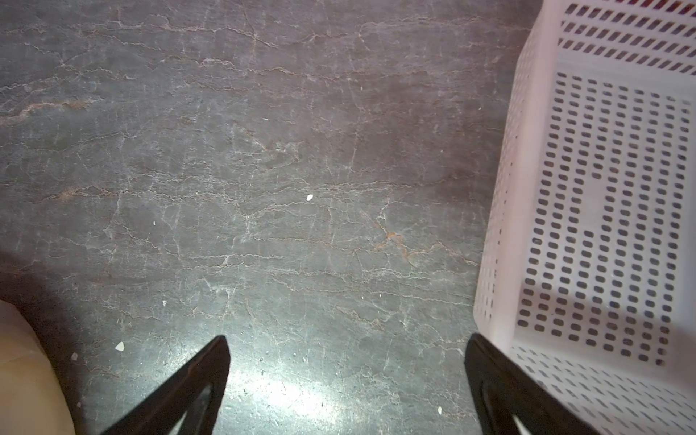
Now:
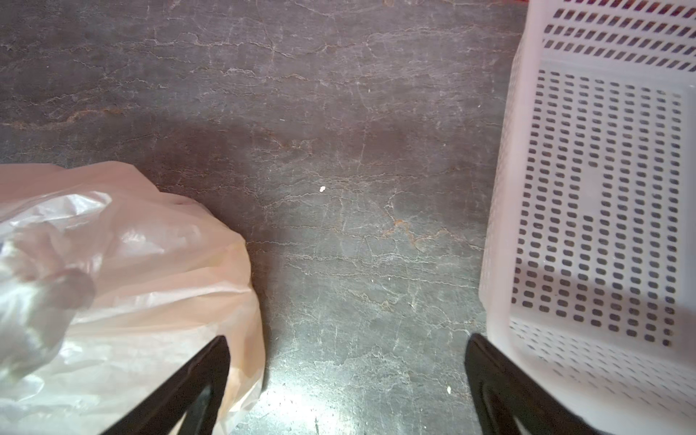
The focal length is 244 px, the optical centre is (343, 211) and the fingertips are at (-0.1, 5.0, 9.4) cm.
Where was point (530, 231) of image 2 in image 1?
[529, 246]
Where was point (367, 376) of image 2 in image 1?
[355, 397]
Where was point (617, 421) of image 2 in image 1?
out of view
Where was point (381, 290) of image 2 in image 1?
[372, 307]
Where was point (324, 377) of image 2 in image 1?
[311, 398]
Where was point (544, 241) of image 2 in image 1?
[542, 258]
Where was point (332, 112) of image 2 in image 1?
[321, 112]
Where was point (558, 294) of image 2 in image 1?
[555, 313]
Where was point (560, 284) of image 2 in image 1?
[557, 303]
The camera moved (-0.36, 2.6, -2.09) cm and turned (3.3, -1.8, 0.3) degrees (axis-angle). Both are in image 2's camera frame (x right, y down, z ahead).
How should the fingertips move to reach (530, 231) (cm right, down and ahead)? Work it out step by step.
Same point in image 1: (529, 246)
Lens distortion: small
With the camera's turn undone = (529, 246) rotated by (-3.3, 1.8, -0.3) degrees = (544, 261)
Parallax in y = 261 - 231 = 30 px
Pixels from centre = 261 - 211 = 50 px
Depth = (focal length × move down - pixels from centre × move ahead) / parallax = (244 × 2.6 - 50 × (-2.09)) / 30 = (634.4 - (-104.5)) / 30 = 738.9 / 30 = 24.6 cm
Right of the camera = (x - centre x) × depth / focal length = (530 - 343) × 24.6 / 244 = 18.9 cm
Down from the camera = (y - centre y) × depth / focal length = (231 - 211) × 24.6 / 244 = 2.0 cm
From the fingertips = (right, down, depth) - fingertips = (18.9, 2.0, 24.6) - (-0.1, 5.0, 9.4) = (19.0, -3.0, 15.2) cm
Would the fingertips close on that exact spot? no
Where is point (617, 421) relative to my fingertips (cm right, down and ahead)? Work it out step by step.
Same point in image 1: out of view, so can't triangulate
Estimated depth ≈ 13.9 cm
Right of the camera ≈ 15.6 cm
Down from the camera ≈ 11.3 cm
From the fingertips = (right, down, depth) - fingertips = (15.6, 11.3, 13.9) - (-0.1, 5.0, 9.4) = (15.7, 6.3, 4.5) cm
Would the fingertips close on that exact spot? no
